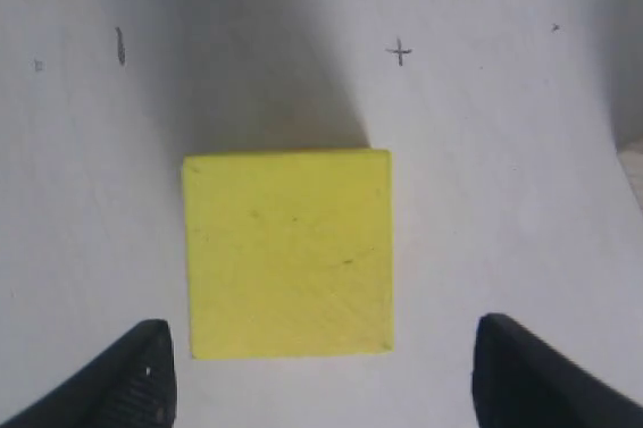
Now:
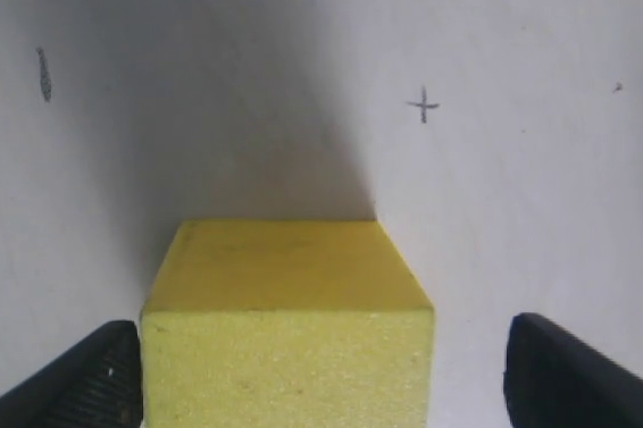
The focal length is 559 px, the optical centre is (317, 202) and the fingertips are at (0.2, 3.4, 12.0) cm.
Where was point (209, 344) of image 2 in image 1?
[230, 182]
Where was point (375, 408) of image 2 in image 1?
[352, 233]
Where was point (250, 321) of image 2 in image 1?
[259, 163]
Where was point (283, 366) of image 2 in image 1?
[283, 199]
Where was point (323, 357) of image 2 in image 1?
[311, 191]
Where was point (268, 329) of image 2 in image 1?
[272, 170]
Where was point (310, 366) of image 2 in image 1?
[303, 199]
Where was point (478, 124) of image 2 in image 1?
[445, 65]
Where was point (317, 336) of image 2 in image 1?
[307, 175]
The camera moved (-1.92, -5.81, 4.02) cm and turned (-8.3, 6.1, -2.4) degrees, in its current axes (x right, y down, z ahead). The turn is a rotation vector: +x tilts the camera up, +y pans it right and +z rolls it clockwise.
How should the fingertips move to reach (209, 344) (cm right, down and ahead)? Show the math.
In image 1: (230, 182)
Lens distortion: small
Corrected for the turn = (230, 182) rotated by (8.3, -6.1, 2.4) degrees = (168, 93)
Shift in y = 93 - 344 = -251 px
Pixels from centre = 93 - 202 = -109 px
Depth = (focal length · move down - pixels from centre · move ahead) / shift = (559 · (-5.81) - (-109) · 4.02) / (-251) = (-3247.79 - (-438.18)) / (-251) = -2809.61 / (-251) = 11.2 cm
Right of the camera = (x - centre x) · depth / focal length = (209 - 317) · 11.2 / 559 = -2.2 cm
Down from the camera = (y - centre y) · depth / focal length = (344 - 202) · 11.2 / 559 = 2.8 cm
Offset = (right, down, depth) - fingertips = (-2.2, 2.8, 11.2) - (0.2, 3.4, 12.0) = (-2.4, -0.6, -0.8) cm
Between the fingers? maybe
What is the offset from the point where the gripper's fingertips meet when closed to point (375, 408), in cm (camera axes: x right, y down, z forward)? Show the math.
In image 1: (352, 233)
Lens distortion: small
Corrected for the turn = (352, 233) rotated by (8.3, -6.1, 2.4) degrees = (293, 152)
Shift in y = 152 - 408 = -256 px
Pixels from centre = 152 - 202 = -50 px
Depth = (focal length · move down - pixels from centre · move ahead) / shift = (559 · (-5.81) - (-50) · 4.02) / (-256) = (-3247.79 - (-201)) / (-256) = -3046.79 / (-256) = 11.9 cm
Right of the camera = (x - centre x) · depth / focal length = (375 - 317) · 11.9 / 559 = 1.2 cm
Down from the camera = (y - centre y) · depth / focal length = (408 - 202) · 11.9 / 559 = 4.4 cm
Offset = (right, down, depth) - fingertips = (1.2, 4.4, 11.9) - (0.2, 3.4, 12.0) = (1.0, 1.0, -0.1) cm
Between the fingers? yes
